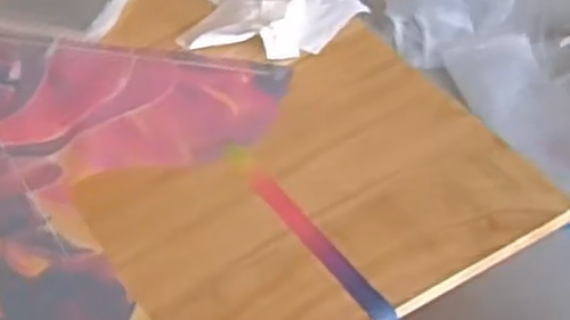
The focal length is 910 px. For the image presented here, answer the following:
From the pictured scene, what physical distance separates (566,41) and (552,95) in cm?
11.9

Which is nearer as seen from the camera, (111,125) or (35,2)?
(111,125)

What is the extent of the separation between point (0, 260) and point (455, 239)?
1.312 feet

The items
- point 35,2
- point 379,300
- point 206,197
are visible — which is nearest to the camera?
point 379,300

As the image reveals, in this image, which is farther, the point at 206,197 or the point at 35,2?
the point at 35,2

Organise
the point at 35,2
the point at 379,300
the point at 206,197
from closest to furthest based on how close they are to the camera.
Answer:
the point at 379,300 → the point at 206,197 → the point at 35,2

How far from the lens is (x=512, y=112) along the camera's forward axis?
1.583 meters

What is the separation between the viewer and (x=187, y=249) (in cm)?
79.1

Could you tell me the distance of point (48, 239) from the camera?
0.801 m

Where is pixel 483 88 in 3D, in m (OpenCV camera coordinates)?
(0.333, -0.119, 1.627)

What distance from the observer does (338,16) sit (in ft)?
3.316

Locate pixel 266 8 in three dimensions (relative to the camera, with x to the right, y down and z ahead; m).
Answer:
(-0.022, -0.158, 0.978)

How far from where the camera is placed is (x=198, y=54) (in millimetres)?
943

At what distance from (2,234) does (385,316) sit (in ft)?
1.142

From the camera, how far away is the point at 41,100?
913mm

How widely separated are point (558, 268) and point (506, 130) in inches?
9.62

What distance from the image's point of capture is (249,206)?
83.0 cm

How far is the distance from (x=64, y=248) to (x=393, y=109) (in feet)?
1.158

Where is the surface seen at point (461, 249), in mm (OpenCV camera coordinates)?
(150, 79, 806)

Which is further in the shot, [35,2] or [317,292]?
[35,2]

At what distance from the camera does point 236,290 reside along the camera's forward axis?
0.761 meters

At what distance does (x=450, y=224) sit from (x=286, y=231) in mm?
142

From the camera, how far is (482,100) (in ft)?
5.256
